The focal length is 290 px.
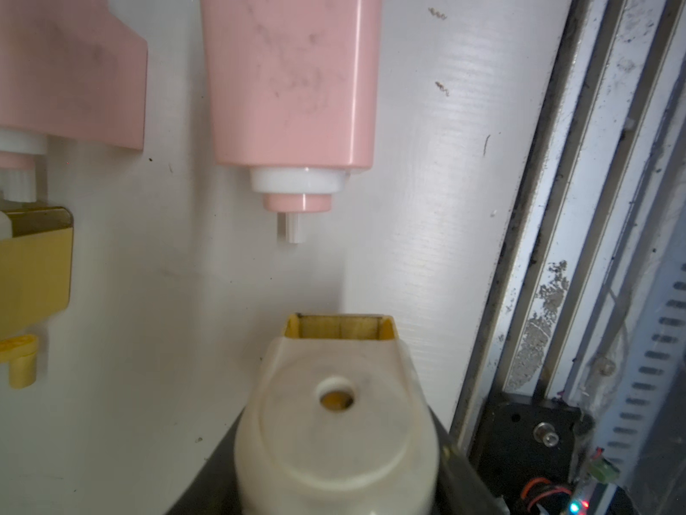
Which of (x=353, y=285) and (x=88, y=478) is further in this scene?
(x=88, y=478)

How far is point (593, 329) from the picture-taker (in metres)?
0.185

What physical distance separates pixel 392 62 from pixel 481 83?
0.049m

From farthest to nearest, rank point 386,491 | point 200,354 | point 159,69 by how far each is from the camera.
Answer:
point 200,354 → point 159,69 → point 386,491

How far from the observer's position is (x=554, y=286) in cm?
18.1

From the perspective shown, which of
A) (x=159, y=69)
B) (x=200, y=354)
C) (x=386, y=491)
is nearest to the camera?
(x=386, y=491)

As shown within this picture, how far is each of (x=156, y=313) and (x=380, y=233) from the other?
14.5cm

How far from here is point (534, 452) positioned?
192 mm

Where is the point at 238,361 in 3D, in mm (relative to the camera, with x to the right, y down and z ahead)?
(-68, 62, 184)

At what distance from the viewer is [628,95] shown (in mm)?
160

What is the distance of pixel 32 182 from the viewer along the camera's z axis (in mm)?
141

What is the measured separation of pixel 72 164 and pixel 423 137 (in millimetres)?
195

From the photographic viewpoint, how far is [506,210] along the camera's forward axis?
0.172m

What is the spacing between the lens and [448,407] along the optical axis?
7.81 inches

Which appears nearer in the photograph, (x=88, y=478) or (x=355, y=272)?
(x=355, y=272)

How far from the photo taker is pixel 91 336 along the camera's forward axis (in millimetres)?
177

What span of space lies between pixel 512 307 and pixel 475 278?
0.030 metres

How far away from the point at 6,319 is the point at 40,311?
1.7 cm

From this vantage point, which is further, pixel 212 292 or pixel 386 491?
pixel 212 292

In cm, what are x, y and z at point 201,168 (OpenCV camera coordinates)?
(-7.9, -4.6, 15.8)

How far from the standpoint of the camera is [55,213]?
15.2cm

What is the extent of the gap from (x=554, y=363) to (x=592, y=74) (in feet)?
0.531

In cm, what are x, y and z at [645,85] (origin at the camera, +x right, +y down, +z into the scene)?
(16.5, -8.8, 15.9)
